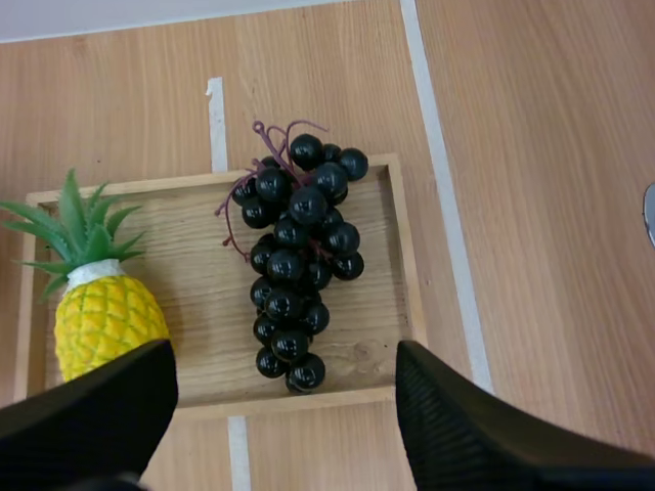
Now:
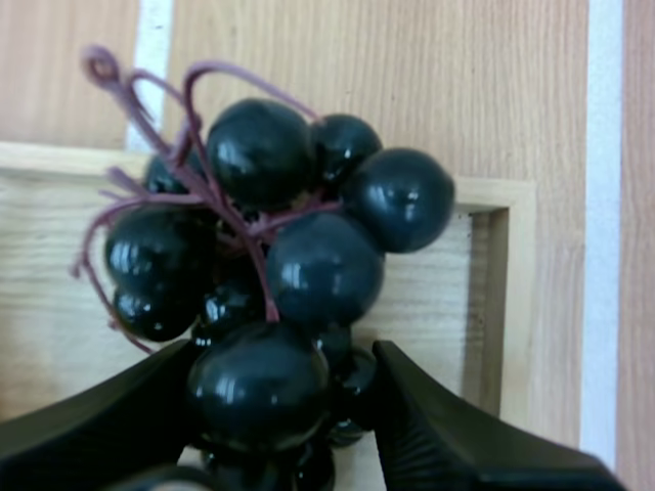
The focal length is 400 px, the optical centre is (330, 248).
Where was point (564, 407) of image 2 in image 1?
[441, 256]
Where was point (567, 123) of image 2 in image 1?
[416, 126]
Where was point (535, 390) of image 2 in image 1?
[425, 251]
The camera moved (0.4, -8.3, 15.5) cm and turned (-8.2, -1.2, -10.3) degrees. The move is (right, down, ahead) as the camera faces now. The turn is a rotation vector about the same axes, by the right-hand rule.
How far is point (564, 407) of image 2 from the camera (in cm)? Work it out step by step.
Match in image 1: (441, 256)
Lens distortion: small
With the camera's turn undone = (441, 256) rotated by (8.2, 1.2, 10.3) degrees = (452, 219)
Parallax in y = 219 - 407 = -188 px
Pixels from centre = 219 - 248 = -29 px
Depth = (focal length * move down - pixels from centre * move ahead) / parallax = (400 * (-8.3) - (-29) * 15.5) / (-188) = (-3320 - (-449.5)) / (-188) = -2870.5 / (-188) = 15.3 cm
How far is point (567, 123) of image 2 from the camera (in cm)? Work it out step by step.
Match in image 1: (416, 126)
Lens distortion: small
With the camera's turn undone = (416, 126) rotated by (8.2, 1.2, 10.3) degrees = (457, 79)
Parallax in x = 457 - 567 = -110 px
Pixels from centre = 457 - 330 = 127 px
Depth = (focal length * move right - pixels from centre * move ahead) / parallax = (400 * 0.4 - 127 * 15.5) / (-110) = (160 - 1968.5) / (-110) = -1808.5 / (-110) = 16.4 cm
